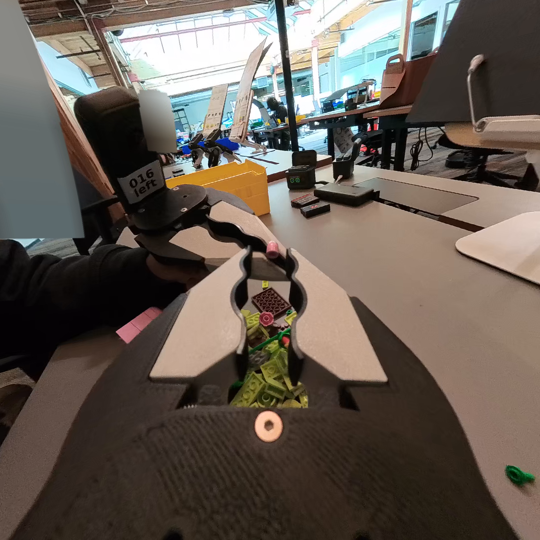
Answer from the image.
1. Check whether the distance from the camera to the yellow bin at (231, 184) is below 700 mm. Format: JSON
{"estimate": true}
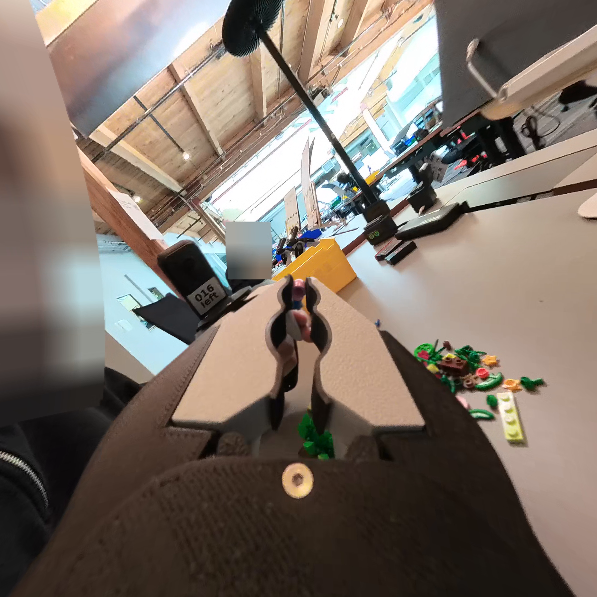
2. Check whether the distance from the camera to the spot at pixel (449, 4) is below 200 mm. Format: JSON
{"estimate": false}
